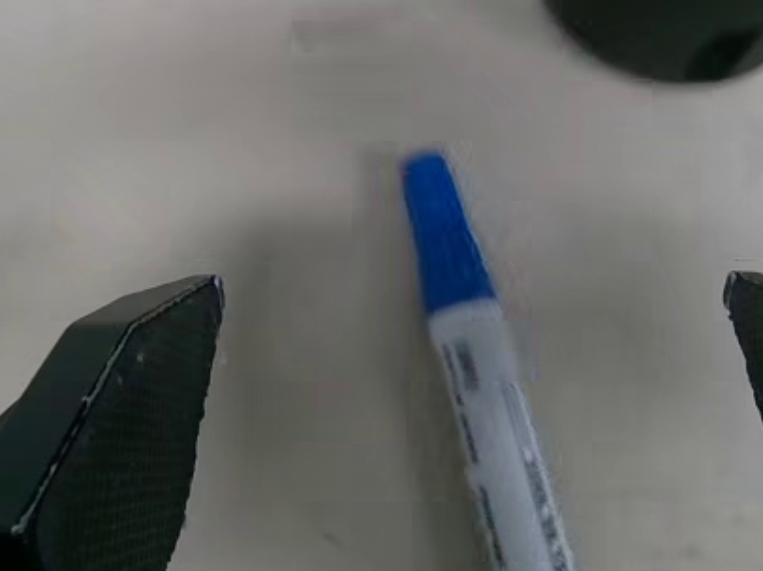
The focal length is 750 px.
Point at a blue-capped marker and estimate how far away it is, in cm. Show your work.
Position in the image: (485, 421)
Opposite edges: (458, 431), (531, 411)
Apparent span = sqrt((531 - 458)^2 + (431 - 411)^2) = 76 px
Real span: about 1.3 cm
Distance = focal length * real span / apparent span = 750 * 1.3 / 76 = 12.8 cm
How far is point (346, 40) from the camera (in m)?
0.168
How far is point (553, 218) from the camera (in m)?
0.153
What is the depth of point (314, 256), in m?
0.149
